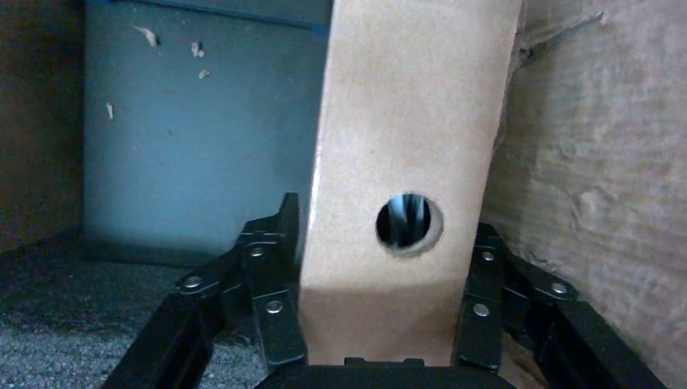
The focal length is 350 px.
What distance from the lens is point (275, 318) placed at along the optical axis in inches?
3.40

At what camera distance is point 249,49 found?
23.8 centimetres

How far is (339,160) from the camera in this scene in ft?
0.322

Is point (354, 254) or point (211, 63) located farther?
point (211, 63)

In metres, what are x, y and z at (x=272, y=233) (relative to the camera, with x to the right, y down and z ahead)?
(-0.026, 0.012, 0.125)

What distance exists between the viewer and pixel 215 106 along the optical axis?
0.246 metres

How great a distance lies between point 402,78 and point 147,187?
22.5 centimetres

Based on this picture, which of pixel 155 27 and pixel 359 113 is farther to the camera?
pixel 155 27

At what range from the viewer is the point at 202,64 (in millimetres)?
237

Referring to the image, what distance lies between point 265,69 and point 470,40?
0.178 metres

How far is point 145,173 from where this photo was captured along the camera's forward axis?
0.251 meters

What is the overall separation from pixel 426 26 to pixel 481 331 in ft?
0.260

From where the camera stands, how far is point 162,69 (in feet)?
0.770

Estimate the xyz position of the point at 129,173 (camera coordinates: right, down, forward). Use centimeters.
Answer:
(-15.4, -1.8, 25.0)

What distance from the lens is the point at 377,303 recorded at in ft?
0.355

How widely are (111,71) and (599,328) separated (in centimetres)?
28.6

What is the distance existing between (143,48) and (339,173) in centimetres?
20.7

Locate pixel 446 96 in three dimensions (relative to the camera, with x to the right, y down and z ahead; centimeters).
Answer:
(2.8, -2.8, 9.8)

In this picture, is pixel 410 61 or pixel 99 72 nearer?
pixel 410 61

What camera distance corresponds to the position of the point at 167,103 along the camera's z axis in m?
0.241

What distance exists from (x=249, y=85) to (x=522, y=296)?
214 millimetres
